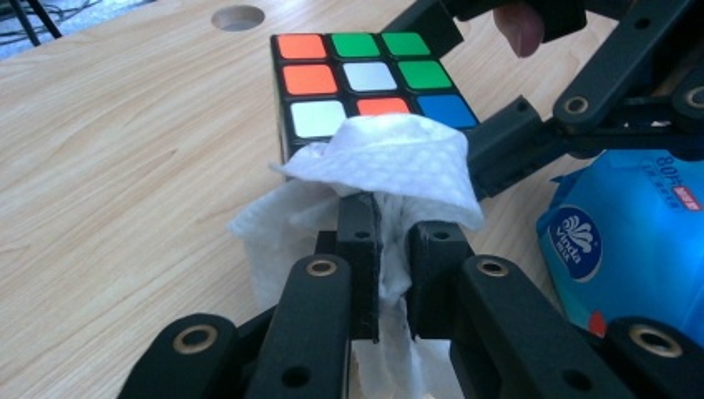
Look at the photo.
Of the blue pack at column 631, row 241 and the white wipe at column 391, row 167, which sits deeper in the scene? blue pack
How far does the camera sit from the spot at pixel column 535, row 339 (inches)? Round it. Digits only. 2
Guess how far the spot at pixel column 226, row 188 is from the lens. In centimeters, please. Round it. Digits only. 22
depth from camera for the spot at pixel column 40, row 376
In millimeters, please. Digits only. 154
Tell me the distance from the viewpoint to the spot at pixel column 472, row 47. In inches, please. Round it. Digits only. 13
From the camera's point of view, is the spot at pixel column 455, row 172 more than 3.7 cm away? yes
